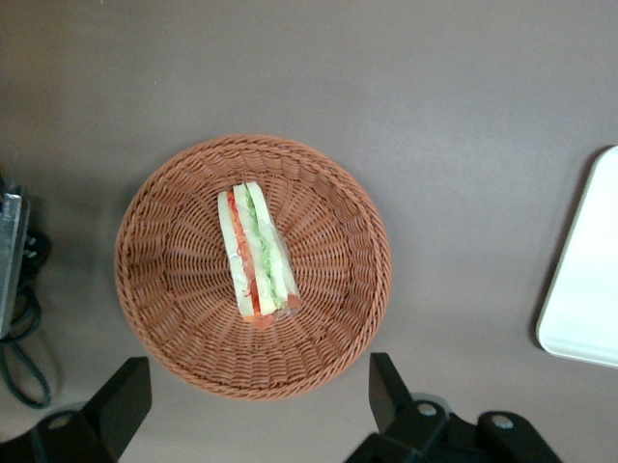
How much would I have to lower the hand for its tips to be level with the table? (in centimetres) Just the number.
28.9
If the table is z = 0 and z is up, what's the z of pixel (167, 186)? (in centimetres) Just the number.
4.8
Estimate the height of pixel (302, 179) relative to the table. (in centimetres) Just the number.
2.4
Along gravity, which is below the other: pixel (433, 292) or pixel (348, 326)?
pixel (433, 292)
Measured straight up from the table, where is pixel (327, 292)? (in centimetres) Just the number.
1.6
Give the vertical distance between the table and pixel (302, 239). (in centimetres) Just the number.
1.8
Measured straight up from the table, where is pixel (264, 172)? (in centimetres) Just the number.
1.6
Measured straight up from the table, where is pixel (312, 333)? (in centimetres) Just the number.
1.5
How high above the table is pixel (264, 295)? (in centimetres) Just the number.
12.2
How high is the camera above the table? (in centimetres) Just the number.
44.0
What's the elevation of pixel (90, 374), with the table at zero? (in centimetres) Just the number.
0.0
